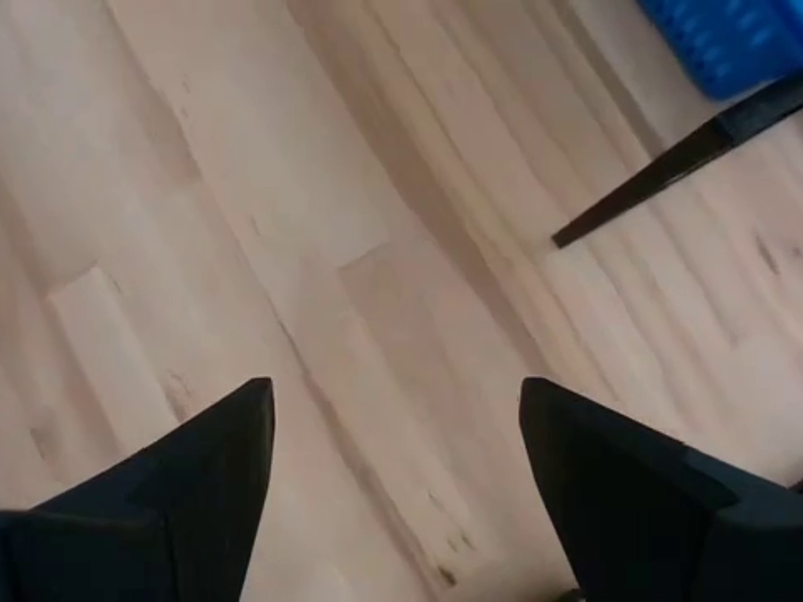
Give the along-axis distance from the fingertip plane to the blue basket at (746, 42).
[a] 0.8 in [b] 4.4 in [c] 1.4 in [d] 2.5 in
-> b
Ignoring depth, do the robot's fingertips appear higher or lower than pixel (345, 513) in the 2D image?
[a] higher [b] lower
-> a
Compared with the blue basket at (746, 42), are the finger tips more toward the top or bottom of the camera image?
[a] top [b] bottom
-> b
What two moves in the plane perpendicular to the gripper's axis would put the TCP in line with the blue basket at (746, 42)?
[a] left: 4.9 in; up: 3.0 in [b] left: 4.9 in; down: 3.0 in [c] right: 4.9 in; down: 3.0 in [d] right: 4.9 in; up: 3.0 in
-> d
